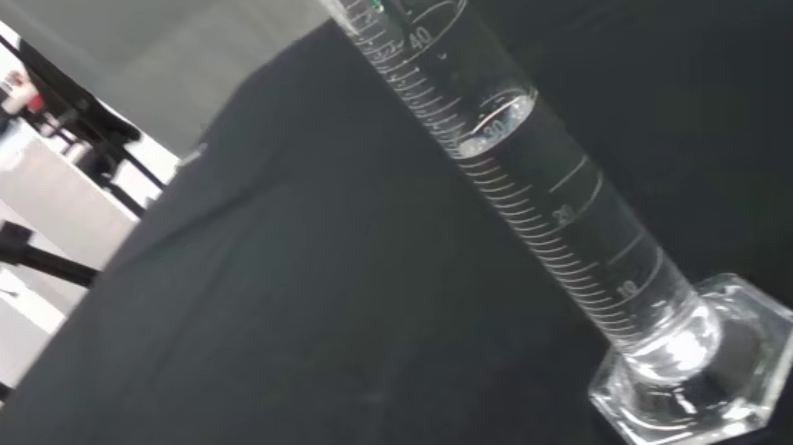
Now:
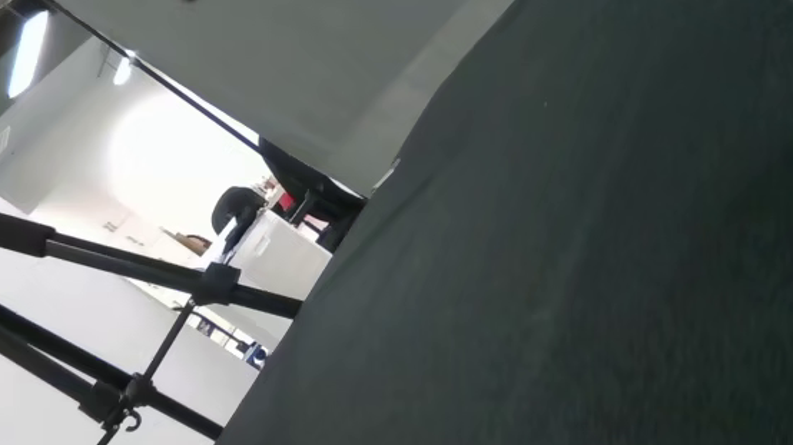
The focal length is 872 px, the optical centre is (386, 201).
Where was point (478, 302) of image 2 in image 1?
[309, 361]
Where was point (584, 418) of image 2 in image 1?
out of view
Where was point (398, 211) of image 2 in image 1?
[212, 214]
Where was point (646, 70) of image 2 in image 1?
[460, 197]
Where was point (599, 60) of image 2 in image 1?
[420, 158]
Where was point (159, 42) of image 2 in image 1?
out of view
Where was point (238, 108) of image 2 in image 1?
[9, 13]
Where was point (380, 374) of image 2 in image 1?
[208, 396]
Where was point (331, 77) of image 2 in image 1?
[120, 4]
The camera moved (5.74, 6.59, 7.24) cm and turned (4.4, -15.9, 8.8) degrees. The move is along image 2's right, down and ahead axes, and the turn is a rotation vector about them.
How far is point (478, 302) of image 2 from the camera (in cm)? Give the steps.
Same point in image 1: (309, 361)
Lens distortion: small
Corrected for the turn = (309, 361) rotated by (-4.4, 15.9, -8.8) degrees = (585, 426)
Parallax in y = 426 − 302 = 124 px
Pixels from centre = 426 − 201 = 225 px
Depth = (focal length × move down − pixels from centre × move ahead) / parallax = (872 × 6.59 − 225 × 7.24) / 124 = (5746.48 − 1629) / 124 = 4117.48 / 124 = 33.2 cm
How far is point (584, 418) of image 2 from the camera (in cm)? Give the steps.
Same point in image 1: out of view, so can't triangulate
Estimated depth ≈ 20.2 cm
